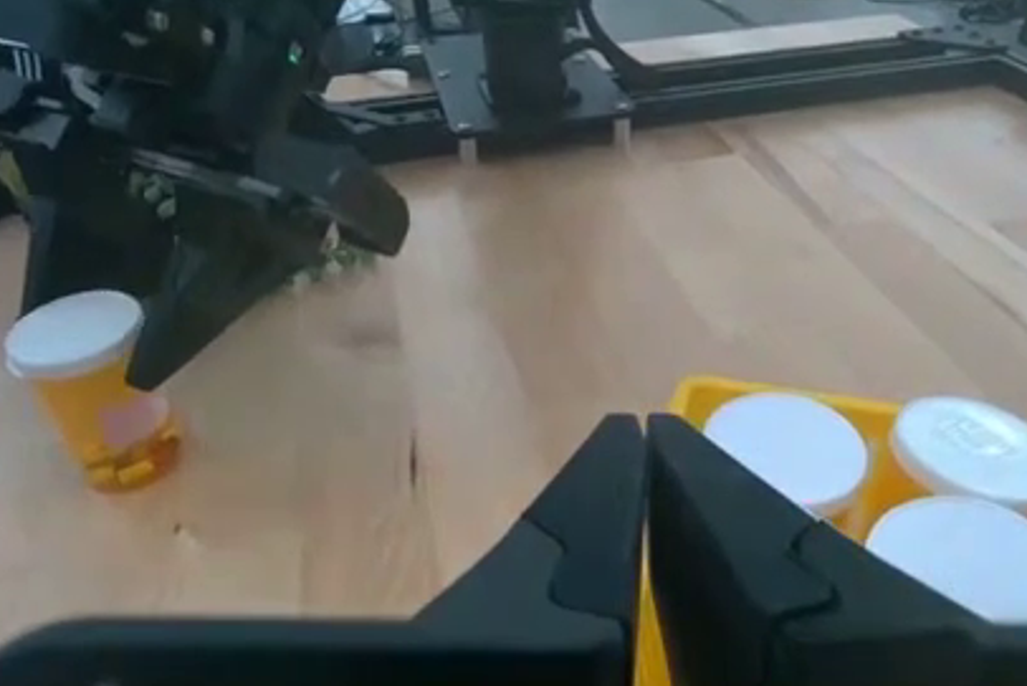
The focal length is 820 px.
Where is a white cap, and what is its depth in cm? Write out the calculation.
Pixel: (785, 436)
Endpoints: (737, 400), (858, 488)
Size in pixels = sqrt((858 - 737)**2 + (488 - 400)**2) = 150 px
True size ~ 4.2 cm
Depth = focal length * true size / size in pixels = 820 * 4.2 / 150 = 23.0 cm
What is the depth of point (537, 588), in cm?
6.2
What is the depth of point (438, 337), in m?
0.388
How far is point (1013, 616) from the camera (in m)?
0.180
